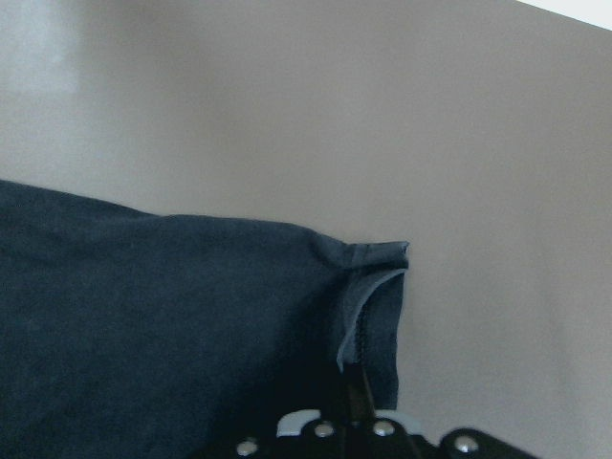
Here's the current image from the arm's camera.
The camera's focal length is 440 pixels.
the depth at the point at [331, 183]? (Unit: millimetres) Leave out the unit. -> 215
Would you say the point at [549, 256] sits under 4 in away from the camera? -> no
